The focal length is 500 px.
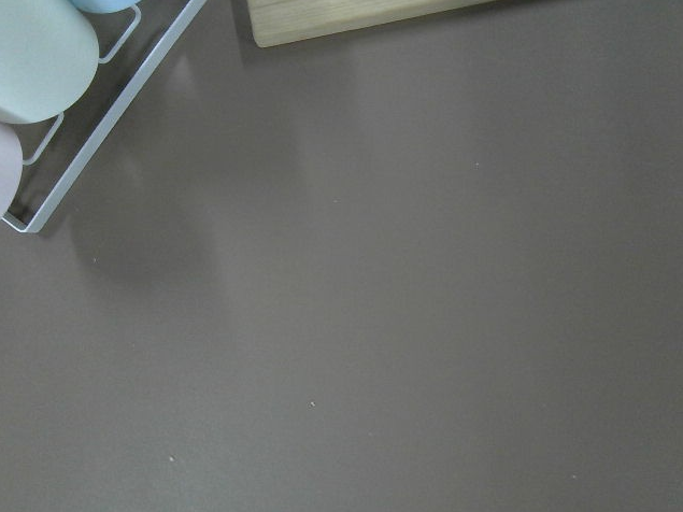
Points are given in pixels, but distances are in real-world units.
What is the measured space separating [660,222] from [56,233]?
421 millimetres

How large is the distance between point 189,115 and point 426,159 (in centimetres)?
16.8

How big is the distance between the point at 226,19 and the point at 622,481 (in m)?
0.42

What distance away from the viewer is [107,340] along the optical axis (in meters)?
0.36

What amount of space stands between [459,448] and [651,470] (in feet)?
0.43

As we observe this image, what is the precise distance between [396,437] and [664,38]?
1.071 ft

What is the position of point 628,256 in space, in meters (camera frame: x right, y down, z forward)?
(0.195, 0.000, 0.339)

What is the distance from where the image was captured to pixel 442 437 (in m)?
0.35

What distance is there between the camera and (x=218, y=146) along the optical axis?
351 millimetres

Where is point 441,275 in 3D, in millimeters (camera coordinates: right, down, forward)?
(69, 14, 346)

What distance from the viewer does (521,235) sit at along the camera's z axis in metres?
0.34

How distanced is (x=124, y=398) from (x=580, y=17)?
41.3cm

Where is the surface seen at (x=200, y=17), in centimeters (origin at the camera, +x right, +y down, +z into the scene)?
(-9.8, -16.6, 35.0)

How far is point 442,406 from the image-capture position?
1.142 ft

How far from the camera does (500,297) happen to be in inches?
13.55

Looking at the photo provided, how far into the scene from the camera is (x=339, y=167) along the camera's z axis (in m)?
0.35

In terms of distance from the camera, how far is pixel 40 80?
0.25 meters

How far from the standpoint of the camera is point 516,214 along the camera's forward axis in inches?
13.47
